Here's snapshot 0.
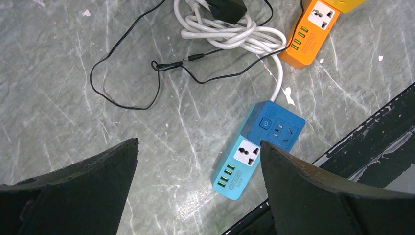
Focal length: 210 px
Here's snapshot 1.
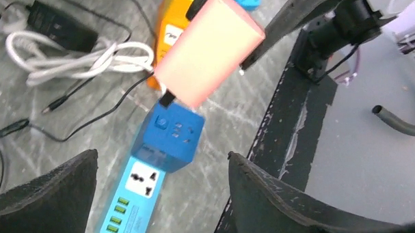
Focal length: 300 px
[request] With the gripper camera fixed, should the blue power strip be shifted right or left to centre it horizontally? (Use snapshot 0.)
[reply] left
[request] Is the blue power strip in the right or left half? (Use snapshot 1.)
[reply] left
